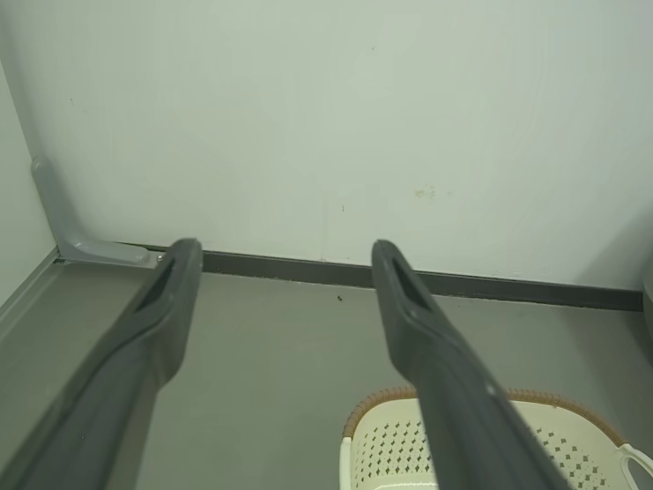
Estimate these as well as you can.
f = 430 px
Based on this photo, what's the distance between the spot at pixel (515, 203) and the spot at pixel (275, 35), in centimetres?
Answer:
About 45.3 cm
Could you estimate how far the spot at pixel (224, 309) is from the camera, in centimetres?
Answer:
About 73.1 cm
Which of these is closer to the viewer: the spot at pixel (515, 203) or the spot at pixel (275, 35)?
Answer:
The spot at pixel (275, 35)
